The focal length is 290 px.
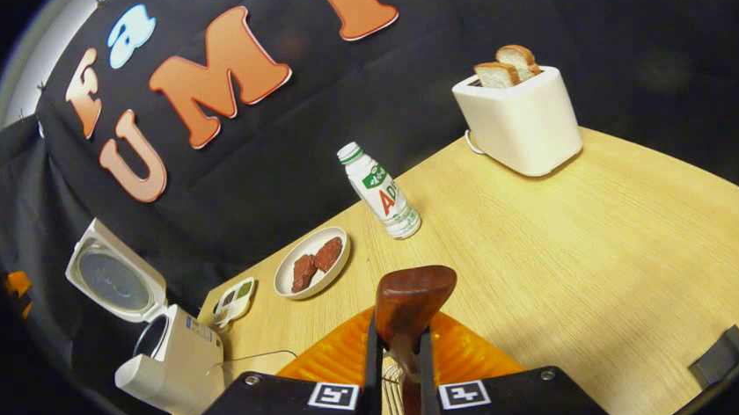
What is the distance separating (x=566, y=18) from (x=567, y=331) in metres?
0.865

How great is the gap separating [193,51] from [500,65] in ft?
2.477

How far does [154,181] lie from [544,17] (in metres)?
1.364

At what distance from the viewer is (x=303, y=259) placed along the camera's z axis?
62.0 centimetres

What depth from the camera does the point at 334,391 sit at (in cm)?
6.9

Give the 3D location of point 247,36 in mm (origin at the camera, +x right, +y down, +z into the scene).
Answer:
(-329, -482, 544)

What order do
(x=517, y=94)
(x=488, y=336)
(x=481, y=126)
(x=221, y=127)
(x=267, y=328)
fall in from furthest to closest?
(x=221, y=127)
(x=267, y=328)
(x=481, y=126)
(x=517, y=94)
(x=488, y=336)

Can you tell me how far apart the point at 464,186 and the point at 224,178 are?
66.3 cm

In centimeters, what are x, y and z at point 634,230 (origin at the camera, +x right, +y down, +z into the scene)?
(29.0, 4.0, 20.6)

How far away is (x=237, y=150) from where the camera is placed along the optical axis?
0.715 meters

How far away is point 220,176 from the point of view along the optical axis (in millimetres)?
752

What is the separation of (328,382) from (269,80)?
73.2 cm

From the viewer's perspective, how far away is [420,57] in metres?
0.619

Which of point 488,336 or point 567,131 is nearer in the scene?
point 488,336

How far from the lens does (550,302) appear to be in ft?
0.757

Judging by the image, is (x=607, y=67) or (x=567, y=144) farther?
(x=607, y=67)

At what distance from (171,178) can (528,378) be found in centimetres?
97.8

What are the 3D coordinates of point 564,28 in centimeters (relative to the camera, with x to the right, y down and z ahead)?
(57.3, -59.8, 51.7)

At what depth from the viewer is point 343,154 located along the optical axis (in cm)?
42.9

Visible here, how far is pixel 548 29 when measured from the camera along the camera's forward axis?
53.3cm

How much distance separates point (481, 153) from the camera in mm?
564

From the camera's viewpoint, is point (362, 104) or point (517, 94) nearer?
point (517, 94)

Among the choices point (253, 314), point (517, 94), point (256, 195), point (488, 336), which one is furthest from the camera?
point (256, 195)
